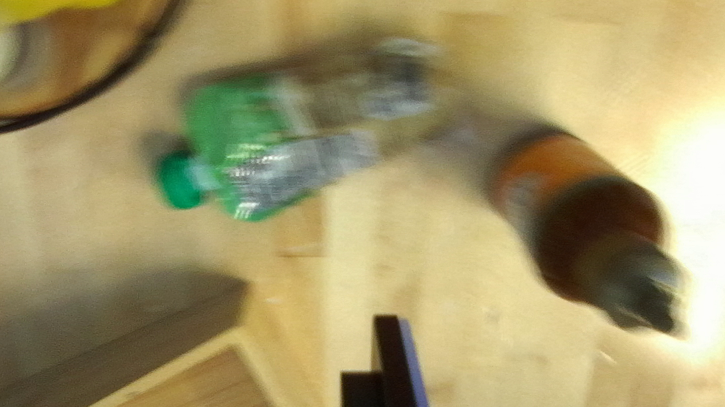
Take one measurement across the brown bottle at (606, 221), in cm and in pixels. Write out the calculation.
True span ~ 5.4 cm
Opposite edges: (553, 291), (636, 183)
Span in pixels = sqrt((636 - 553)**2 + (291 - 183)**2) = 136 px
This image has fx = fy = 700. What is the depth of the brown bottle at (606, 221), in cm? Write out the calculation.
Distance from the camera = focal length * true span / span in pixels = 700 * 5.4 / 136 = 27.8 cm
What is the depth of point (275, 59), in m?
0.362
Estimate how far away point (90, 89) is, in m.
0.349
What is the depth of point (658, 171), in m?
0.384
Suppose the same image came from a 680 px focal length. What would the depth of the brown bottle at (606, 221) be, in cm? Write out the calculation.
Distance from the camera = focal length * true span / span in pixels = 680 * 5.4 / 136 = 27.0 cm
